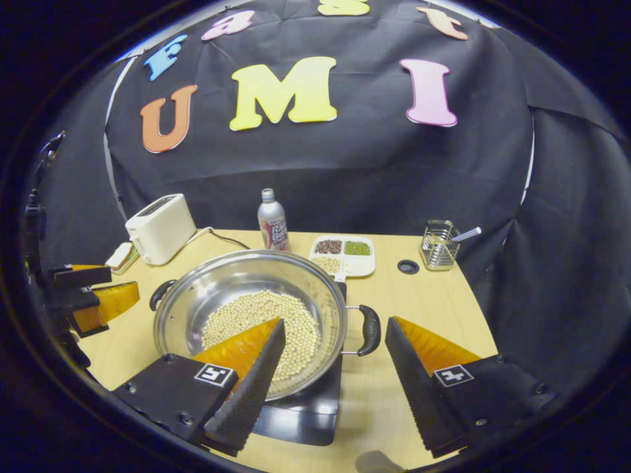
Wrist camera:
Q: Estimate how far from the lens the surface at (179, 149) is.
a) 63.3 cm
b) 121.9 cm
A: a
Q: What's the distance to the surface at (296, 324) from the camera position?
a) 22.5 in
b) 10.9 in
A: b
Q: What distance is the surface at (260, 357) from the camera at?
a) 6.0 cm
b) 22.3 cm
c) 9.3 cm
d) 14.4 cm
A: c
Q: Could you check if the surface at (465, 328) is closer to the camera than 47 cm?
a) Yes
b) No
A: a
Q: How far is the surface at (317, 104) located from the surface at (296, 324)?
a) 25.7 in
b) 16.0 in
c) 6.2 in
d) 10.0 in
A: a
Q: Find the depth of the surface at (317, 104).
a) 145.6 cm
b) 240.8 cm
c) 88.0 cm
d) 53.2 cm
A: d
